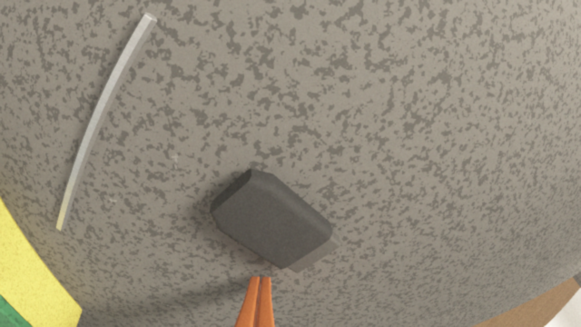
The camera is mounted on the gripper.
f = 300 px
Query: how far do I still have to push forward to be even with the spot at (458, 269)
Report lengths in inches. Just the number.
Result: 0.6
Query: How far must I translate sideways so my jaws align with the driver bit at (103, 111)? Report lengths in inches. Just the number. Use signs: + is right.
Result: -1.5
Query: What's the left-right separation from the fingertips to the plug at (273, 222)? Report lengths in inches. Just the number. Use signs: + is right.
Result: +0.3
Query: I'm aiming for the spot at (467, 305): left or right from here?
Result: right
